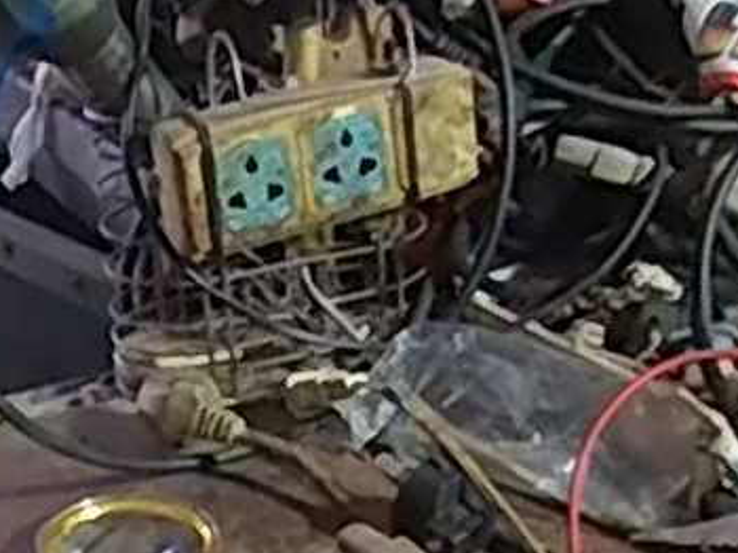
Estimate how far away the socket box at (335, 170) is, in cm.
60.2
